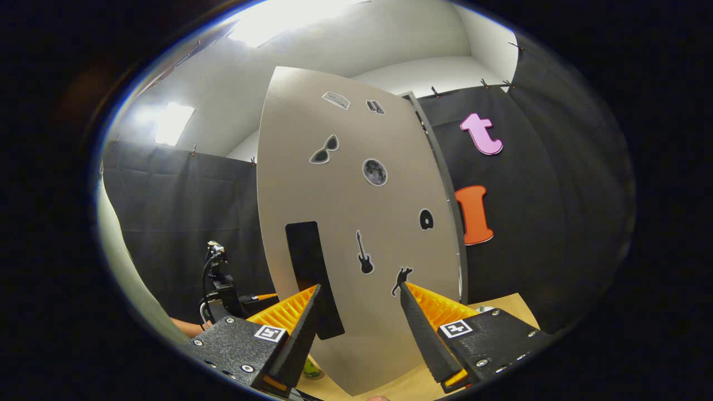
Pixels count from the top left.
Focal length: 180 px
### Given point (298, 172) and point (415, 303), return the one farther from the camera.
Point (298, 172)

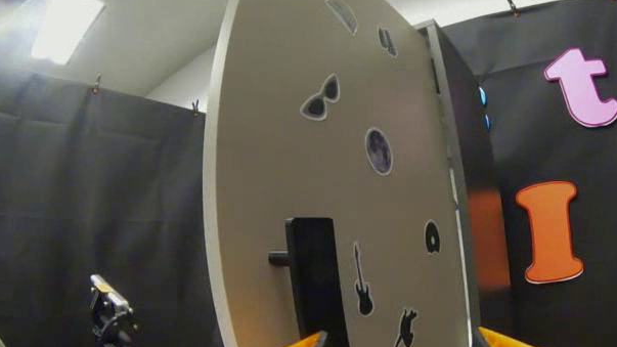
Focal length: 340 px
### Given the handle located at (318, 274) and point (590, 18), return the one farther from the camera.
Point (590, 18)

